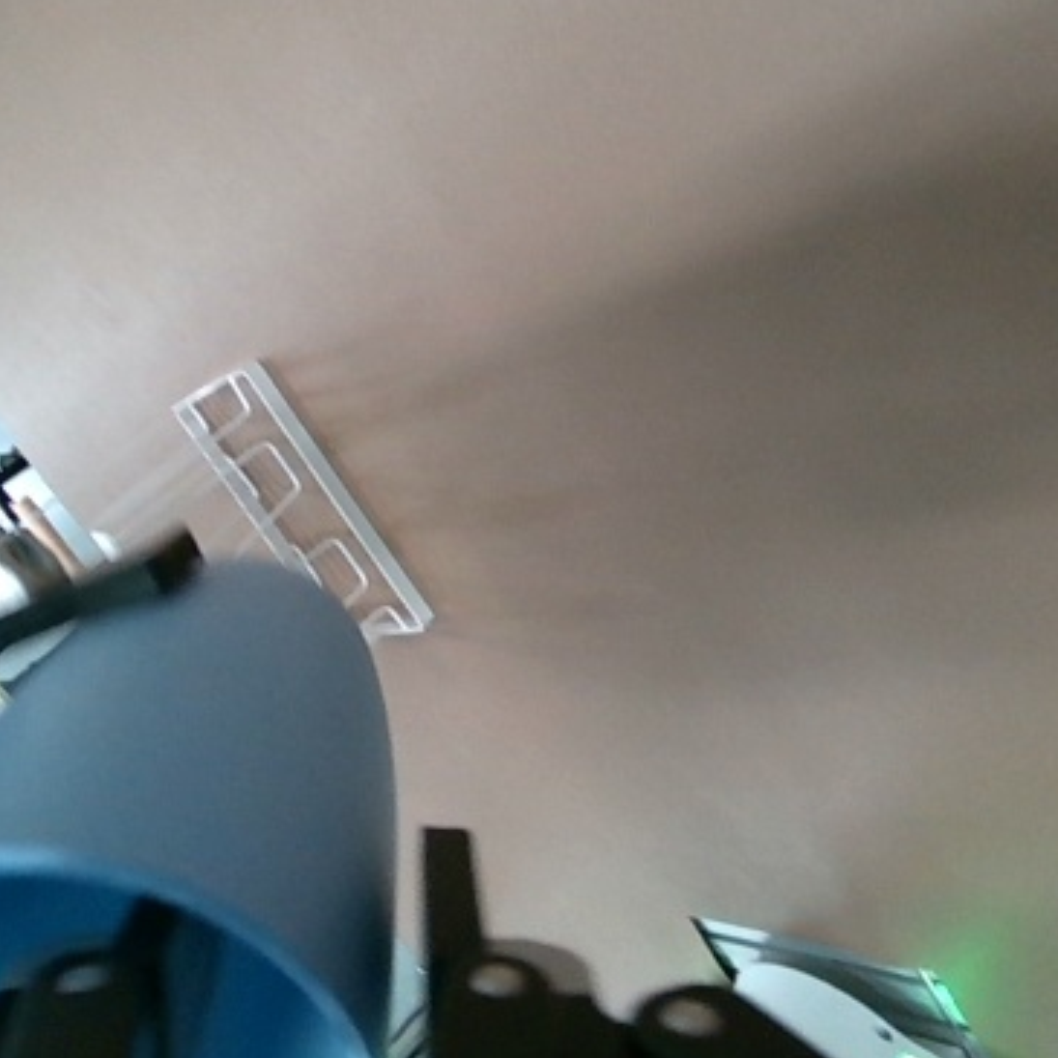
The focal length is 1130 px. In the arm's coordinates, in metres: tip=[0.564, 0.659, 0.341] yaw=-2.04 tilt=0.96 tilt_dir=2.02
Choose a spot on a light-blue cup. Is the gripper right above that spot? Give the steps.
Light-blue cup: at (186, 757)
Where the gripper would land: (396, 812)
Error right in the picture ≈ -0.017 m
Error up in the picture ≈ 0.029 m
Picture right, in the arm's axes = (cos(yaw), sin(yaw)) = (cos(-2.04), sin(-2.04)) = (-0.452, -0.892)
Picture up, in the arm's axes = (-sin(yaw), cos(yaw)) = (0.892, -0.452)
Move = error right × picture right + error up × picture up = -0.017 × (-0.452, -0.892) + 0.029 × (0.892, -0.452) = (0.034, 0.002) m
Goal = tip + move = (0.564, 0.659) + (0.034, 0.002) = (0.598, 0.661) m
Distance to move = √(0.034² + 0.002²) = 0.034 m
Lined up (within 0.02 m)? 0.034 ≥ 0.02, so no
